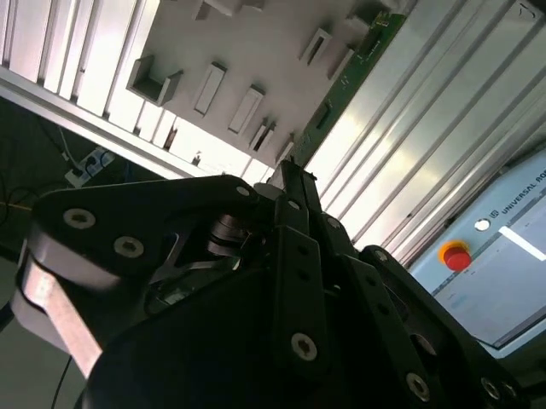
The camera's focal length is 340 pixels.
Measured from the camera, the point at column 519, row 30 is 13.1 in away.
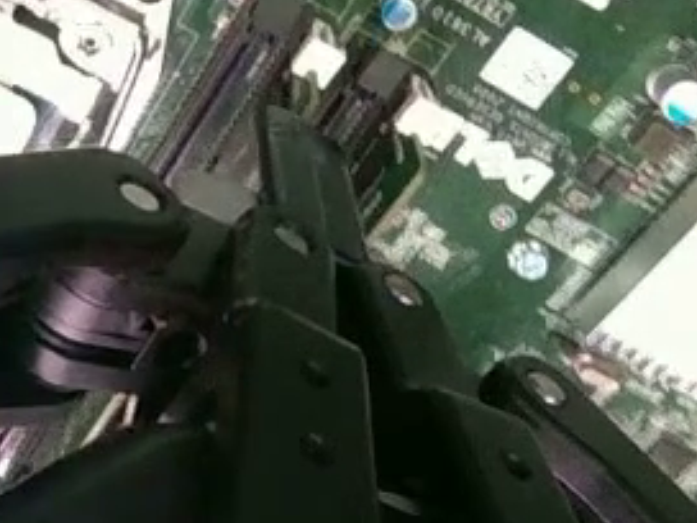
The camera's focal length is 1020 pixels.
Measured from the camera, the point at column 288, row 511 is 3.1 in away.
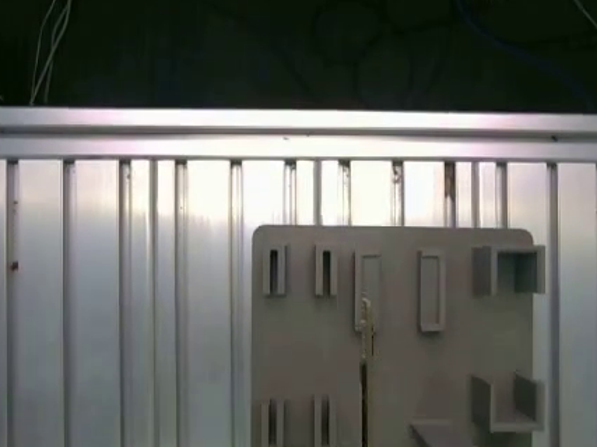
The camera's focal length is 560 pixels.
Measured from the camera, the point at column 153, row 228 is 16.2 in away.
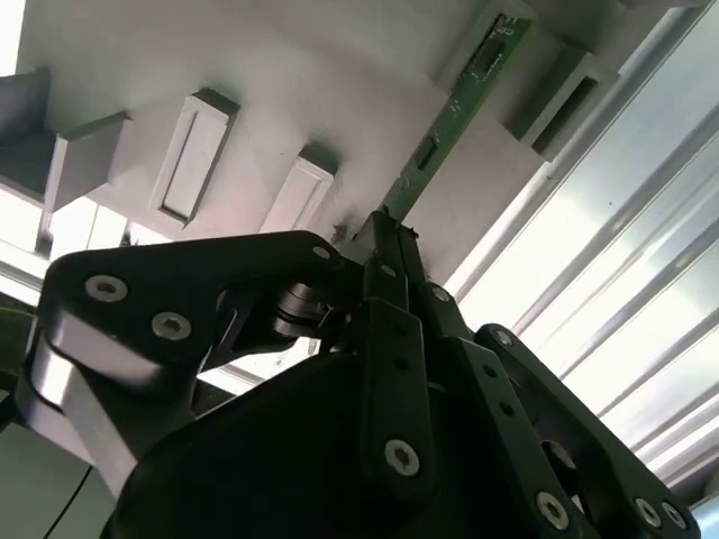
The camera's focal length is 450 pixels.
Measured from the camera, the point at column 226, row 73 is 6.9 in away.
